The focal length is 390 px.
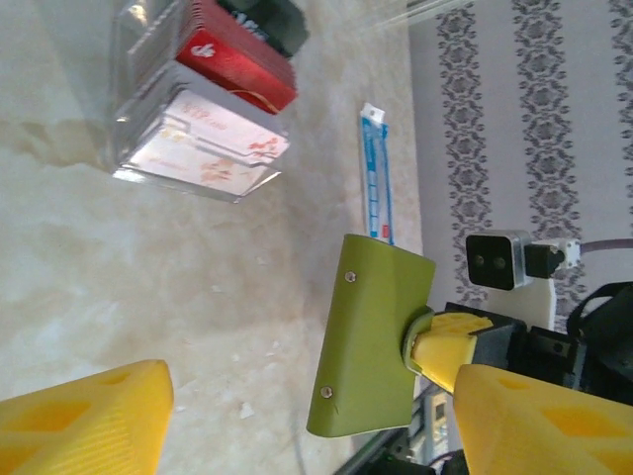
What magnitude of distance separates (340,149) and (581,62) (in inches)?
19.14

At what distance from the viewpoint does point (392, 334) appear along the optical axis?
0.752 feet

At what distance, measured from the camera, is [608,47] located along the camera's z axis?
0.614 meters

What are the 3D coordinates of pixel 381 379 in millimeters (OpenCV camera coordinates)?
(41, 80, 225)

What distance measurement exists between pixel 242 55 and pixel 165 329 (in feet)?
0.549

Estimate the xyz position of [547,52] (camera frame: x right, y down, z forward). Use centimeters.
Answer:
(40.8, -32.3, 66.1)

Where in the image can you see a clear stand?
(137,163)

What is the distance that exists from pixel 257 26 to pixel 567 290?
64.0 centimetres

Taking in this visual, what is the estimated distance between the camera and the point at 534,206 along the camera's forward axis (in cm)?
66.4

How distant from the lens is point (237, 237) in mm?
300

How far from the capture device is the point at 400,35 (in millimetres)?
674

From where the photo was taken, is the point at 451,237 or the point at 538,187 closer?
the point at 538,187

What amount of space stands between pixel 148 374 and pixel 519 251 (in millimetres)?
265

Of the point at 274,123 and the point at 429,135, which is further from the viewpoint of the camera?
the point at 429,135

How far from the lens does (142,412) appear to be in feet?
0.262

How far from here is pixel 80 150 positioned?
20.5 cm

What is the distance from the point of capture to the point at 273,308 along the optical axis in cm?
32.9

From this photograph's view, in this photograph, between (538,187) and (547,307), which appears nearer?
(547,307)

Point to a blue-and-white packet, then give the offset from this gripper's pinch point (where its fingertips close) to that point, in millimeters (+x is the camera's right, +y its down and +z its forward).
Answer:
[376, 178], offset (88, -117, 427)
